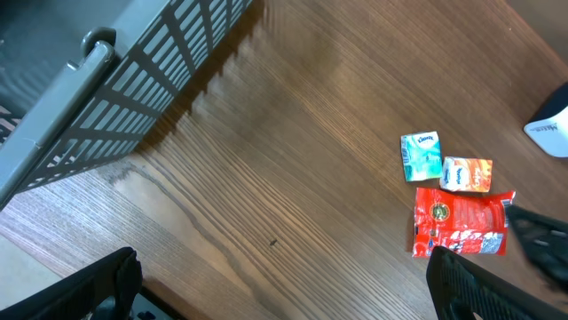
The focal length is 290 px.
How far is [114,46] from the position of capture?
18.6 cm

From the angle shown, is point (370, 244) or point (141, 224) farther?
point (370, 244)

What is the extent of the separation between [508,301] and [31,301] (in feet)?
0.338

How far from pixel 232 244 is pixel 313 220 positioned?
12.8cm

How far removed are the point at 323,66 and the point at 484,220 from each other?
0.347 meters

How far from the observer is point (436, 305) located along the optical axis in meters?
0.090

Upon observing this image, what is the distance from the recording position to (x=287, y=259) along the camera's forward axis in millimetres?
444

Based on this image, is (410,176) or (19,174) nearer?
(19,174)

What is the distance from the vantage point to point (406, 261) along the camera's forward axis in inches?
18.43

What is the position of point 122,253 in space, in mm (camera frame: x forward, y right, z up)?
(88, -50, -28)

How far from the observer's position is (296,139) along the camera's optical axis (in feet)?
1.455

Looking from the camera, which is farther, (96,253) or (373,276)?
(373,276)

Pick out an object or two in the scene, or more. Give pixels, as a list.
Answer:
- dark wire basket (134, 81)

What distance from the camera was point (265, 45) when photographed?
0.436 meters

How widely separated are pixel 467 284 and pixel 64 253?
1.634ft

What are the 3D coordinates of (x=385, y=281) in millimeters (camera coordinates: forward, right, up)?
(464, 163, -194)

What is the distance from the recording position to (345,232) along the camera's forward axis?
0.455m

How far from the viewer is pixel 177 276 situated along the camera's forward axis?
42.4 centimetres
